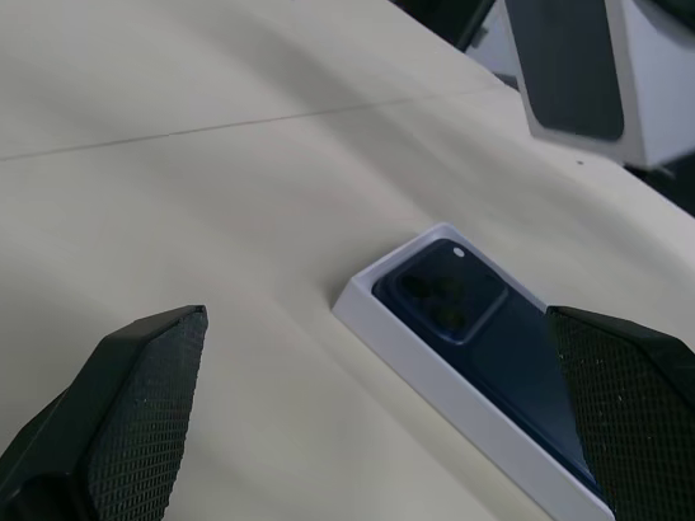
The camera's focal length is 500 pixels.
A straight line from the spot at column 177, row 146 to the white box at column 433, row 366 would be 16.5 centimeters long.
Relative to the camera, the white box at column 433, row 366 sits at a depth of 19.1 centimeters.
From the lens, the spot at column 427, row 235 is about 24.4 centimeters away.
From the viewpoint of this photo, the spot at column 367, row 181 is 31.2 centimeters away.
